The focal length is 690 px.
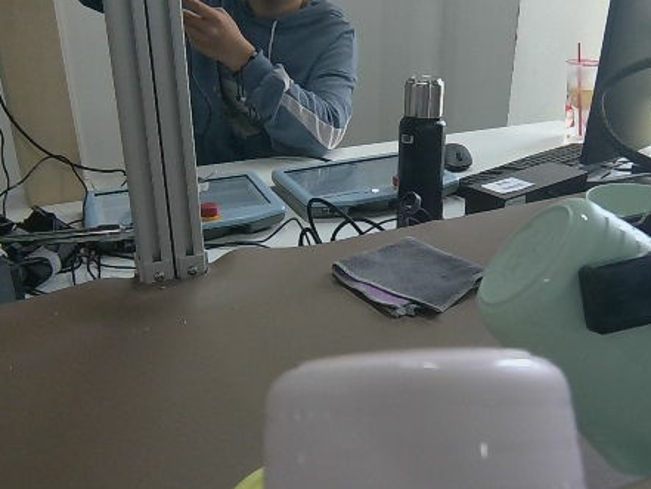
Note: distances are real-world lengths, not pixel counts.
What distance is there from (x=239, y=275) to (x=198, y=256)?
46 millimetres

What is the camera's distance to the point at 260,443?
1.568 ft

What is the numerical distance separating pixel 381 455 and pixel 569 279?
0.474ft

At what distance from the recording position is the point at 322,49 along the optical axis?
156.0 centimetres

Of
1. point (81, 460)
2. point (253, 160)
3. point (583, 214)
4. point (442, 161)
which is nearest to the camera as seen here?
point (583, 214)

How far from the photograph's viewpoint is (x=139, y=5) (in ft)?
2.013

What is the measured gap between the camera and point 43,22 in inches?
44.58

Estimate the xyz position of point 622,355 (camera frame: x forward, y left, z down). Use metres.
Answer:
(0.222, -0.099, 0.037)

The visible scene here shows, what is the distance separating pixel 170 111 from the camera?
25.56 inches

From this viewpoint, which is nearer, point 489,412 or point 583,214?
point 489,412

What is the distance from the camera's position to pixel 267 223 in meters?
1.095

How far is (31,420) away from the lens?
1.668ft

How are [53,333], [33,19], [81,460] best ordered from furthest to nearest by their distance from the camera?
1. [33,19]
2. [53,333]
3. [81,460]

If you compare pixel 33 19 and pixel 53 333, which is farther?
pixel 33 19

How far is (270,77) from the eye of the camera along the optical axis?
136.1 centimetres

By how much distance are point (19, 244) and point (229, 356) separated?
49.6 cm

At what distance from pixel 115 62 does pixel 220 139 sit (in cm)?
92.2

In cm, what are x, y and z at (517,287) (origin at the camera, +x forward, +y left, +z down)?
(23.1, -6.6, 1.5)

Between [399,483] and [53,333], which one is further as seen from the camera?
[53,333]

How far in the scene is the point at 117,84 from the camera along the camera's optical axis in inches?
24.64

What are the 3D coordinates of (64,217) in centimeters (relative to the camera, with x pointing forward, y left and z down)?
(115.4, 42.3, -4.2)

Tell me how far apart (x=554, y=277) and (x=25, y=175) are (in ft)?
3.726

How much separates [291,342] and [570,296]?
40.1cm
